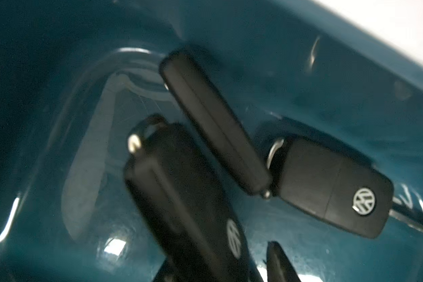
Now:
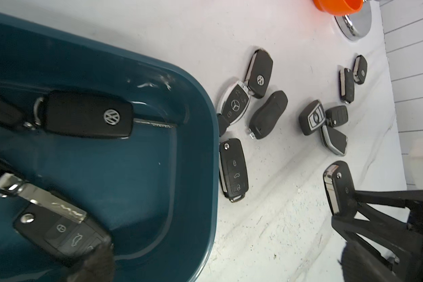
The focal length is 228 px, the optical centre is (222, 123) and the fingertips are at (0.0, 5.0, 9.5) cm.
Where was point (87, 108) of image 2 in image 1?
[336, 177]
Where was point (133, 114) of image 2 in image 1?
[391, 203]
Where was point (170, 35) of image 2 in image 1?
out of view
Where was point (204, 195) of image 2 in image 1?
out of view
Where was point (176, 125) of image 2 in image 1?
out of view
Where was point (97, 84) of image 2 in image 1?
[353, 136]
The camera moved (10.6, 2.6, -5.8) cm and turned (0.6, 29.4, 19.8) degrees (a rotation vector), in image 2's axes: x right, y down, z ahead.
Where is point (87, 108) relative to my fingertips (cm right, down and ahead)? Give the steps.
Match in image 1: (336, 177)
Lens distortion: small
Without the rotation = (336, 177) rotated by (-0.6, -29.4, -19.8) degrees = (223, 155)
Parallax in x = 223 − 87 = 136 px
Pixels from centre = 223 − 222 = 1 px
Depth = (focal length × move right − pixels from centre × move ahead) ÷ parallax = (228 × 10.6 − 1 × (-5.8)) ÷ 136 = (2416.8 − (-5.8)) ÷ 136 = 2422.6 ÷ 136 = 17.8 cm
Right of the camera = (x − centre x) × depth ÷ focal length = (87 − 222) × 17.8 ÷ 228 = -10.5 cm
Down from the camera = (y − centre y) × depth ÷ focal length = (108 − 123) × 17.8 ÷ 228 = -1.2 cm
From the fingertips = (right, down, depth) − fingertips = (-10.5, -1.2, 17.8) − (0.0, 5.0, 9.5) = (-10.5, -6.2, 8.3) cm
Would closing now pinch that exact spot? no
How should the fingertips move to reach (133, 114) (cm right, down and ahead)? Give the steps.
Match in image 1: (391, 203)
Lens distortion: small
Without the rotation = (391, 203) rotated by (-0.6, -29.4, -19.8) degrees = (265, 157)
Parallax in x = 265 − 133 = 132 px
Pixels from centre = 265 − 222 = 43 px
Depth = (focal length × move right − pixels from centre × move ahead) ÷ parallax = (228 × 10.6 − 43 × (-5.8)) ÷ 132 = (2416.8 − (-249.4)) ÷ 132 = 2666.2 ÷ 132 = 20.2 cm
Right of the camera = (x − centre x) × depth ÷ focal length = (133 − 222) × 20.2 ÷ 228 = -7.9 cm
Down from the camera = (y − centre y) × depth ÷ focal length = (114 − 123) × 20.2 ÷ 228 = -0.8 cm
From the fingertips = (right, down, depth) − fingertips = (-7.9, -0.8, 20.2) − (0.0, 5.0, 9.5) = (-7.9, -5.8, 10.7) cm
Would closing now pinch that exact spot? no
